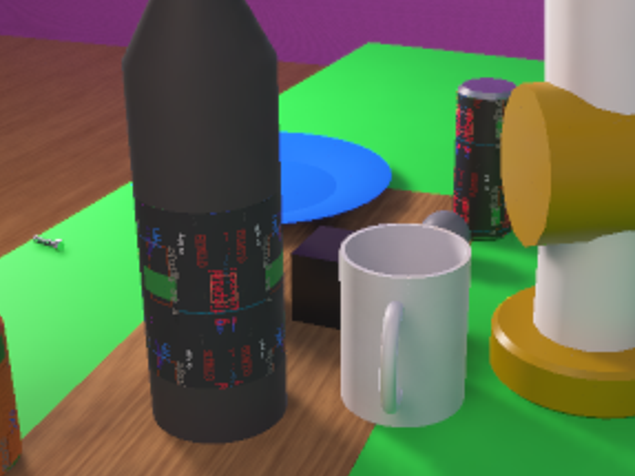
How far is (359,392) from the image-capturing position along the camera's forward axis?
694 mm

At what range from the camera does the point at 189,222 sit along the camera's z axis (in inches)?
24.27

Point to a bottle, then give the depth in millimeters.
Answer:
[206, 195], 610 millimeters

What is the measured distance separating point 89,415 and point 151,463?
72 mm

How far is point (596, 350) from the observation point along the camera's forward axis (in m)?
0.704

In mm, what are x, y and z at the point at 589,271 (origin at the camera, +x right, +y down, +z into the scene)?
(171, 21, 683)

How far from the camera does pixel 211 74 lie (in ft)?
1.913

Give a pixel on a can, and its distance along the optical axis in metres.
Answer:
(481, 158), 0.912 metres

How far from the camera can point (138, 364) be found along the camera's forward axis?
2.515 feet

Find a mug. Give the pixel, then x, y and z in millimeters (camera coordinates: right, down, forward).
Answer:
(410, 315), at (56, 47, 657)

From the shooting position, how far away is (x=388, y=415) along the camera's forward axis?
0.688 meters

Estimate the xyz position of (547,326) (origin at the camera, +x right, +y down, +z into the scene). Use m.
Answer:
(0.153, 0.059, 0.720)

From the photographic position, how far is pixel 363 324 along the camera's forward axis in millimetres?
671

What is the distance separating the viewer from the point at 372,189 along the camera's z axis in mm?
1022
